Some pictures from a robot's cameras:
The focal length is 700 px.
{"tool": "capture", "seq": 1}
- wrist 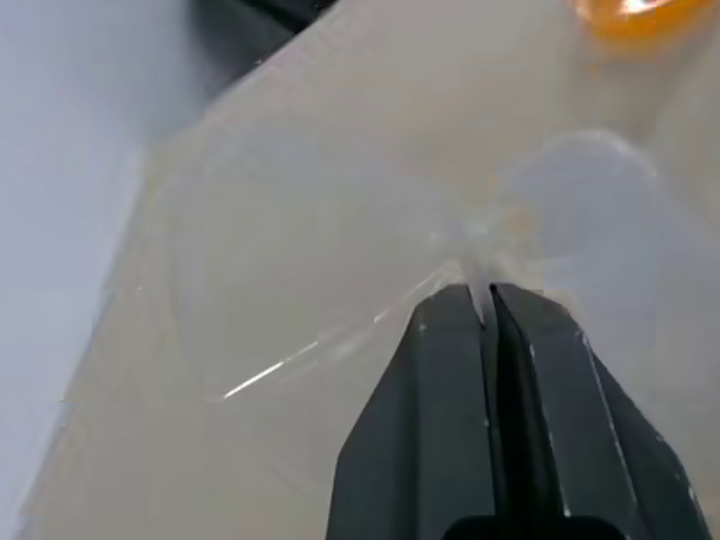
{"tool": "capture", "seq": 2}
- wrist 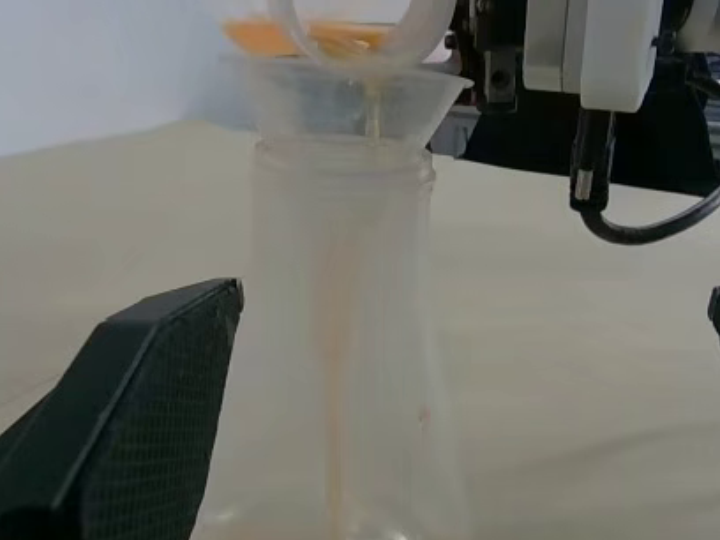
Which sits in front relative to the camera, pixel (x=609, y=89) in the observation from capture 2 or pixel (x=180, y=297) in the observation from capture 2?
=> pixel (x=180, y=297) in the observation from capture 2
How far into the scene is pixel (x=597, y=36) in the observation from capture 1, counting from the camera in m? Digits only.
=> 0.329
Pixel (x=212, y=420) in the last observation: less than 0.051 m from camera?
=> No
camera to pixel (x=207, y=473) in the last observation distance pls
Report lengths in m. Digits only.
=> 0.088
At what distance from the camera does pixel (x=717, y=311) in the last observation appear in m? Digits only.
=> 0.096
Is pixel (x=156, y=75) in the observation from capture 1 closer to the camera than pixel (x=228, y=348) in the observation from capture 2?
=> No
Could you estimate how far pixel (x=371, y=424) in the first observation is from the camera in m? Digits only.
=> 0.068
